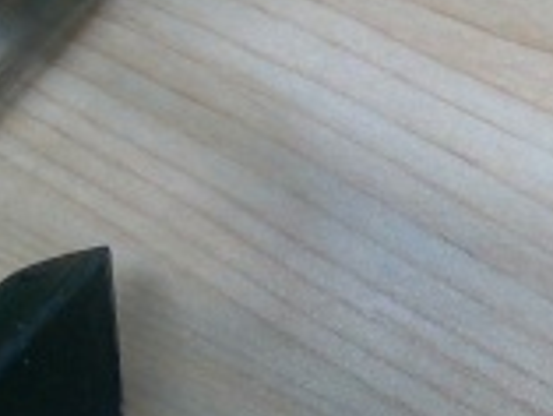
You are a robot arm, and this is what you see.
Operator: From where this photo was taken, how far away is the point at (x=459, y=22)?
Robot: 13.4 cm, roughly.
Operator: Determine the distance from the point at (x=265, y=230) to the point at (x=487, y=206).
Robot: approx 3.4 cm
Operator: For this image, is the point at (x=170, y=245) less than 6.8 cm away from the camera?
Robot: no
